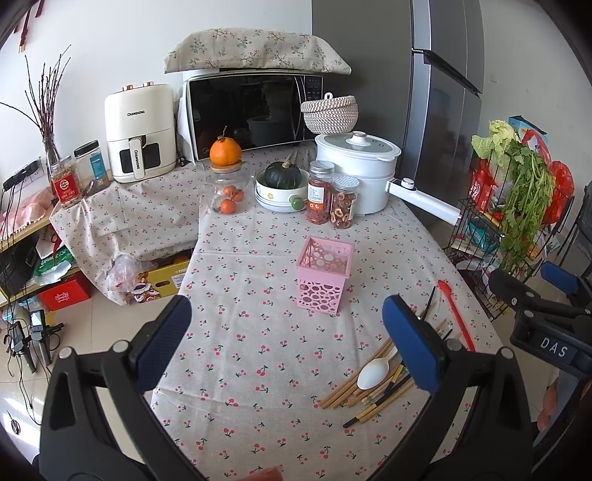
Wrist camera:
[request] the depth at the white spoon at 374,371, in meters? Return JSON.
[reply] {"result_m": 0.248}
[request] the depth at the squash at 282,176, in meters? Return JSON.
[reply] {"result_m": 0.570}
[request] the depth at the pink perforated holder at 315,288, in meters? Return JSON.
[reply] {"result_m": 0.331}
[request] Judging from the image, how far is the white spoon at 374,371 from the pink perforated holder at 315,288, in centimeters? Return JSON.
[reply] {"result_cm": 15.4}
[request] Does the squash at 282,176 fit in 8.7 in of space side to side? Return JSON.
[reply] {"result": true}
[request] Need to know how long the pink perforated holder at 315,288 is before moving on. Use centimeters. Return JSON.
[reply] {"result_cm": 11.8}
